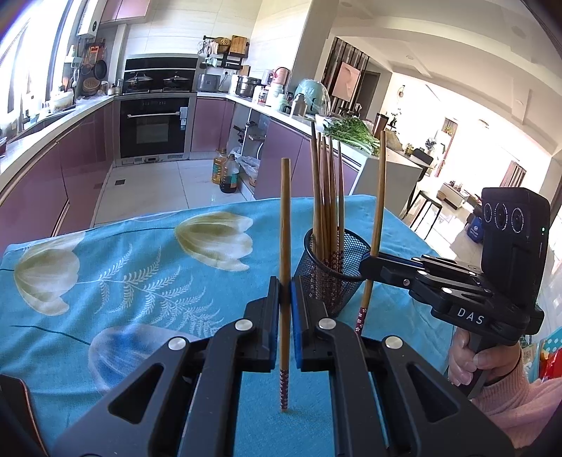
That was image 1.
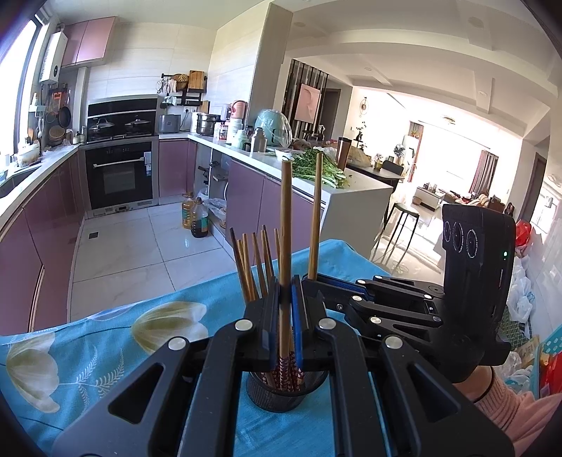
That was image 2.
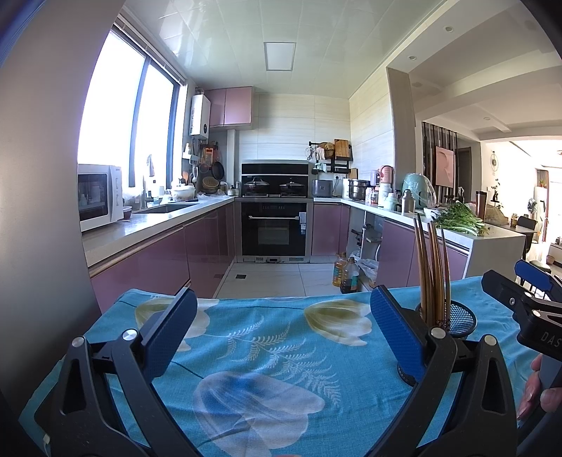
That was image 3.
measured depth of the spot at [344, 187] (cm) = 258.5
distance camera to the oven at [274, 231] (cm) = 252.3
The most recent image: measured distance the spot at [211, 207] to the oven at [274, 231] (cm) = 106.7
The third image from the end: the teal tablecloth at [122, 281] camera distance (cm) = 21.3
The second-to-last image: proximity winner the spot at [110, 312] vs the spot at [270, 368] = spot at [270, 368]
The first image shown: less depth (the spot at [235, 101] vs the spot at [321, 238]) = spot at [321, 238]
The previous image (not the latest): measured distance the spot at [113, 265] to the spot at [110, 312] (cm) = 140.3
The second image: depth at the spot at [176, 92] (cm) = 206.1
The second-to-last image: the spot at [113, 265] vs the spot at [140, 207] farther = spot at [140, 207]
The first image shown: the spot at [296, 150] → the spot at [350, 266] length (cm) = 99.6
